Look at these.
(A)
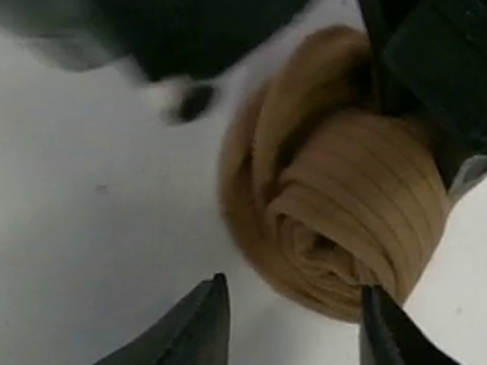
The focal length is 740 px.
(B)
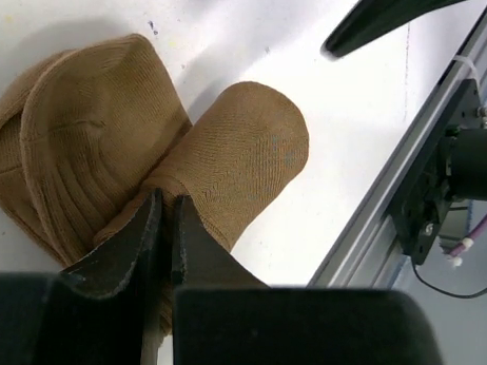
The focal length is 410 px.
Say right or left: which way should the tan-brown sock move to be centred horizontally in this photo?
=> right
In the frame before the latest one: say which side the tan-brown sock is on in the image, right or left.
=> right
